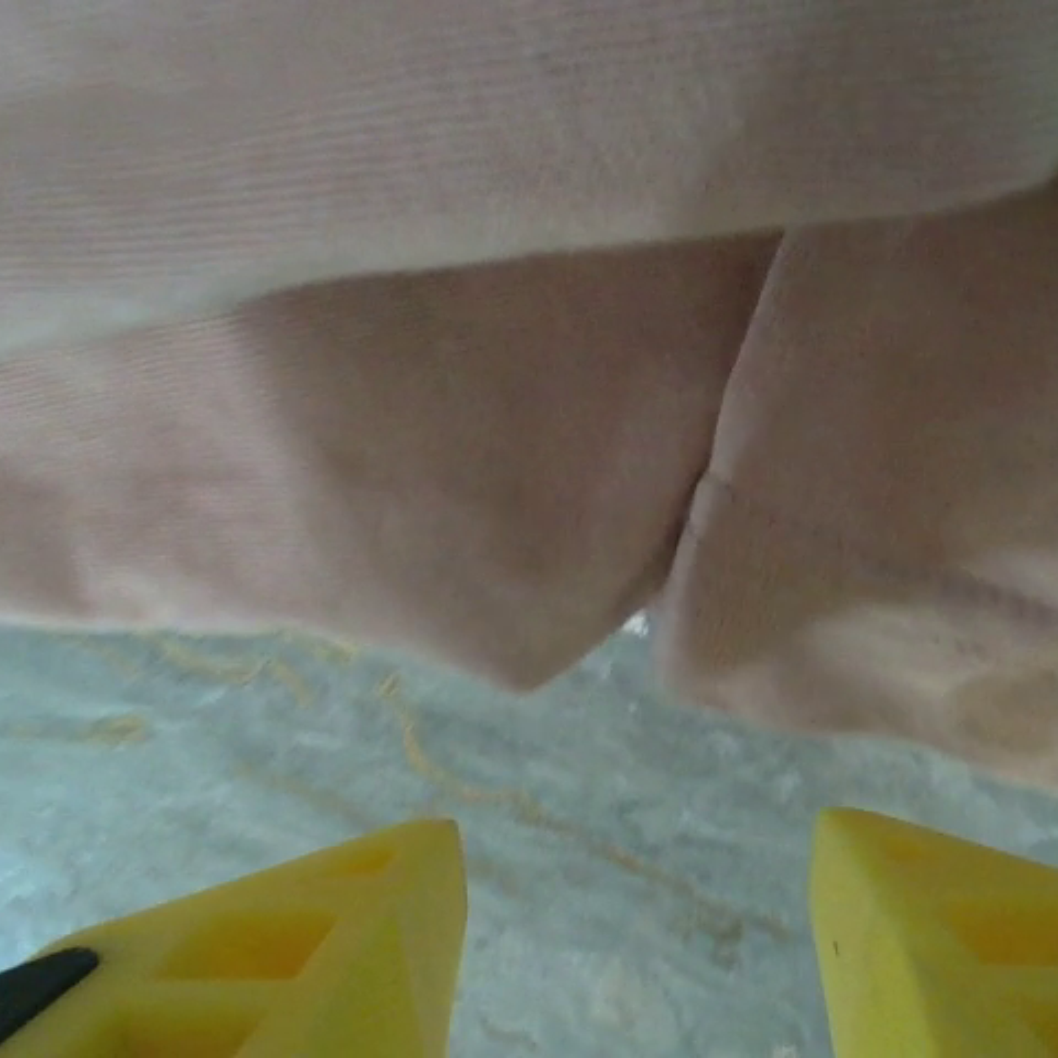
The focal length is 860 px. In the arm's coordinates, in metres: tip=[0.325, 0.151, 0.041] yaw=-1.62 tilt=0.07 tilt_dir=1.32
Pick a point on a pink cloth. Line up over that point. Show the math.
Pink cloth: pixel (289, 406)
Where the gripper would land: (649, 708)
Error right in the picture: about -0.035 m
Error up in the picture: about 0.047 m
Picture right, in the arm's axes = (cos(yaw), sin(yaw)) = (cos(-1.62), sin(-1.62)) = (-0.049, -0.999)
Picture up, in the arm's axes = (-sin(yaw), cos(yaw)) = (0.999, -0.049)
Move = error right * picture right + error up * picture up = -0.035 * (-0.049, -0.999) + 0.047 * (0.999, -0.049) = (0.049, 0.033) m
New position = tip + move = (0.325, 0.151) + (0.049, 0.033) = (0.374, 0.184) m
Distance to move = sqrt(0.049^2 + 0.033^2) = 0.059 m
Lined up before moving (within 0.02 m)? 0.059 >= 0.02, so no
